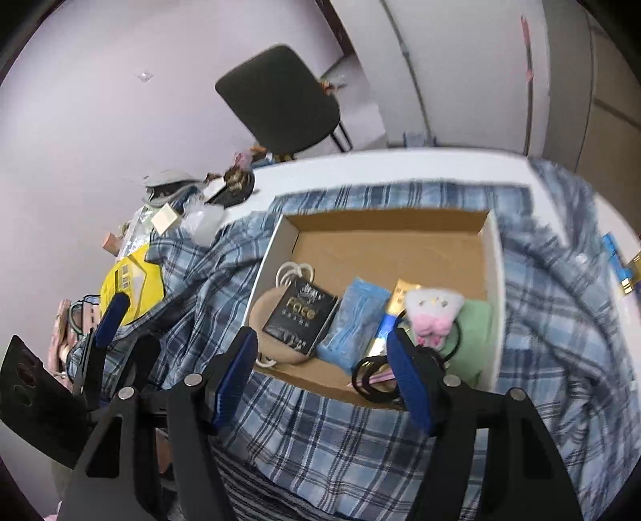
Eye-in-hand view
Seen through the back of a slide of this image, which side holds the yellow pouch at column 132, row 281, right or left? right
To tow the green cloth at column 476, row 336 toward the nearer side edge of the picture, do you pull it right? yes
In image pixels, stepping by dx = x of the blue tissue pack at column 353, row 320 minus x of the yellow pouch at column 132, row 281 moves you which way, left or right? right
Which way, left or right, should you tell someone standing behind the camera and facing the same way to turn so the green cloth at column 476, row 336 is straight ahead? right
